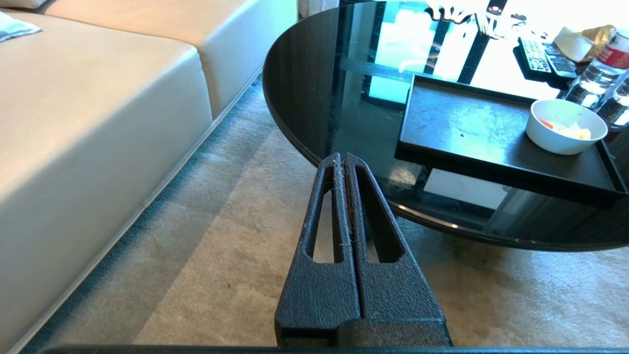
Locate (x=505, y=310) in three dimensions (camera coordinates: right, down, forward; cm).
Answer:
(49.7, 32.8, 82.7)

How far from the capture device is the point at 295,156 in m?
1.193

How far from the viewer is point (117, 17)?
978 millimetres

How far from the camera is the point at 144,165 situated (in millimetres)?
792

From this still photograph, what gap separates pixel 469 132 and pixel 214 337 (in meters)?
0.716

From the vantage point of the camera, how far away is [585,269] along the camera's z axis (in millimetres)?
915

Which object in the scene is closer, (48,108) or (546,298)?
(48,108)

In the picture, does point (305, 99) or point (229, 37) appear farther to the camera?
point (229, 37)

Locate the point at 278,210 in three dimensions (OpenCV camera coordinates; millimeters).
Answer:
(-114, 86, 1023)

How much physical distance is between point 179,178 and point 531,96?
3.445 ft

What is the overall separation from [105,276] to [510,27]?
1358mm

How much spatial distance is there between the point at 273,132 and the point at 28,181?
2.776 feet

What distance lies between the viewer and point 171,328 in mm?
762

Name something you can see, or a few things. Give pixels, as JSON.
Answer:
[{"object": "dish", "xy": [565, 126]}]

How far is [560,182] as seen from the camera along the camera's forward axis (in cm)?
51.9

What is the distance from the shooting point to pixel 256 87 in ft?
4.871

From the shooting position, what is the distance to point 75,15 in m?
0.981
